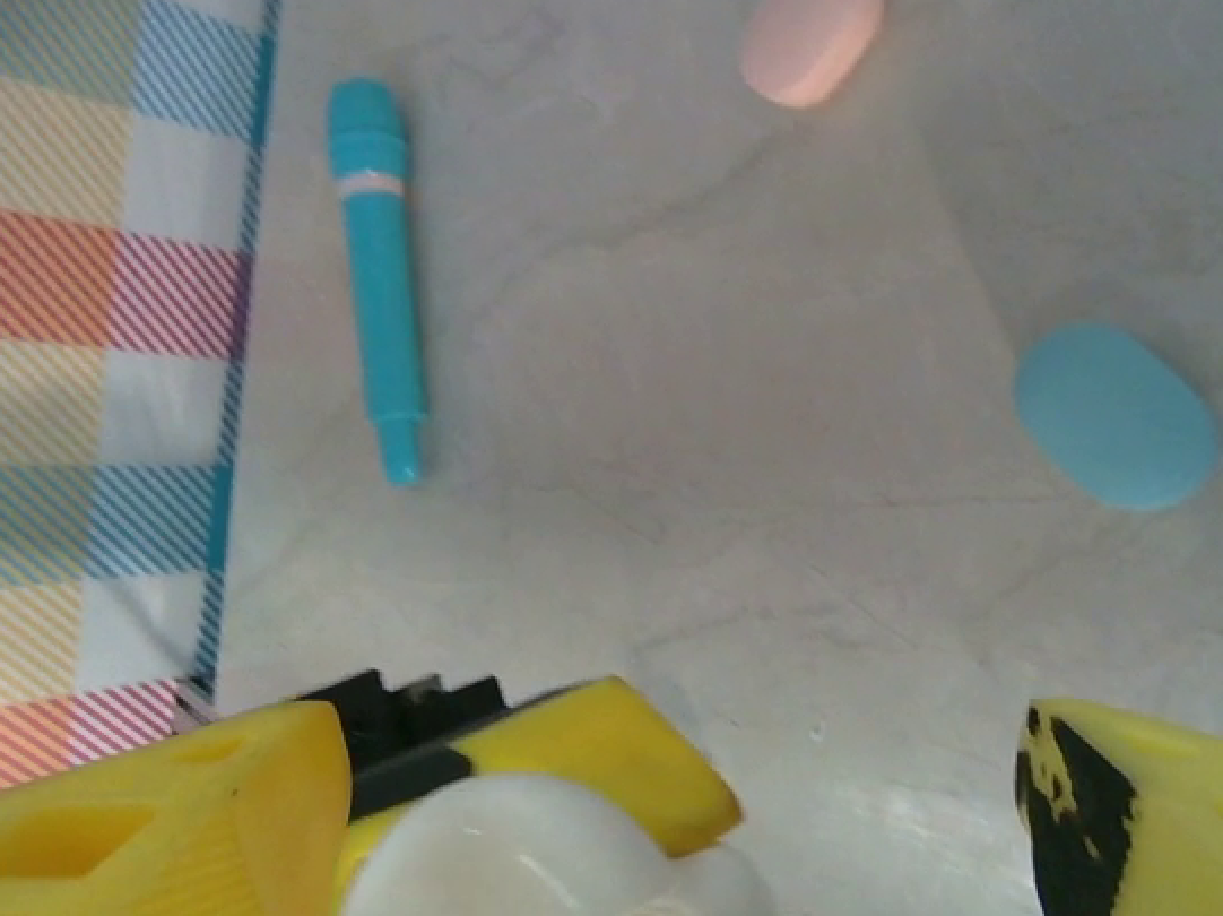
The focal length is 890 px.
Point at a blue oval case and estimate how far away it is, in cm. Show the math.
Location: (1115, 419)
Edges: (1039, 342), (1191, 494)
Apparent size = √((1191 - 1039)² + (494 - 342)²) = 215 px
True size ≈ 5.9 cm
Depth = focal length · true size / apparent size = 890 · 5.9 / 215 = 24.4 cm
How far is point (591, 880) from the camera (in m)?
0.095
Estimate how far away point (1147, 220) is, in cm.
27.1
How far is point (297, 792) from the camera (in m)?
0.082
